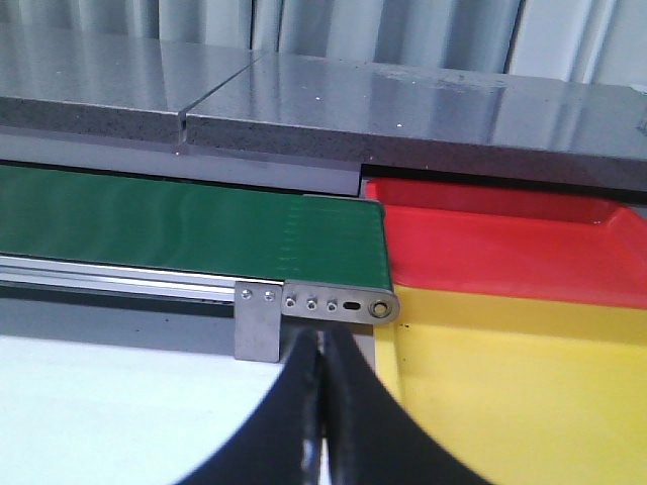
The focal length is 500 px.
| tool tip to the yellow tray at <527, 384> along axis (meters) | 0.205 |
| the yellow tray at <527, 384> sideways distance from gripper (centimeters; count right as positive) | 14.5 |
